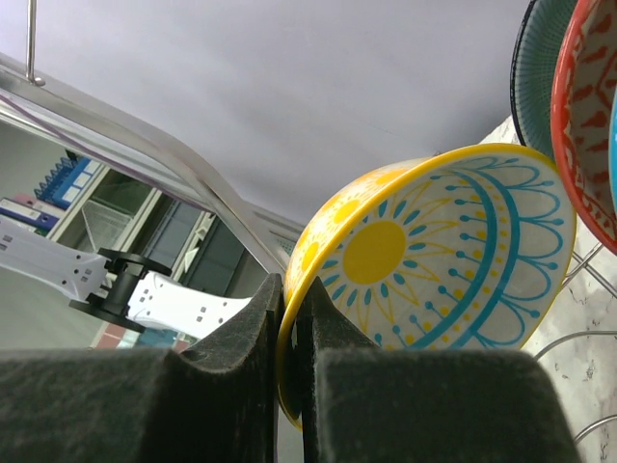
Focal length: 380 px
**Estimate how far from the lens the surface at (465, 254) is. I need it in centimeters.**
approx. 16.8 cm

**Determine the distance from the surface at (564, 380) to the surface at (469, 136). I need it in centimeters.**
approx. 32.6 cm

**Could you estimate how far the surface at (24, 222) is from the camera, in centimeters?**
approx. 195.5 cm

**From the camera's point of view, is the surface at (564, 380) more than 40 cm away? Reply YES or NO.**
NO

